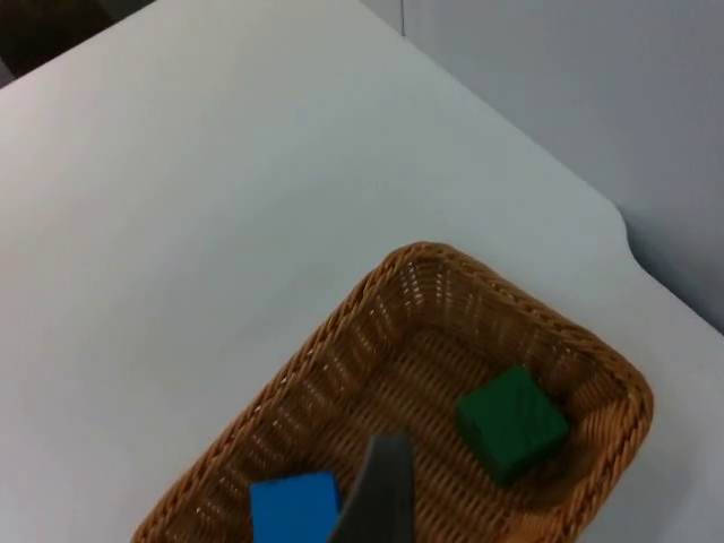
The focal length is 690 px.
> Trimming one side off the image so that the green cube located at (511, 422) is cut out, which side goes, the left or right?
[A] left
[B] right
B
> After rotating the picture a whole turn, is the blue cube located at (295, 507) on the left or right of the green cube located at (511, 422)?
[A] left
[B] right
A
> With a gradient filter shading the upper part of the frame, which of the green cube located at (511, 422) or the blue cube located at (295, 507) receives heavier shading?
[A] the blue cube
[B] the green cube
B
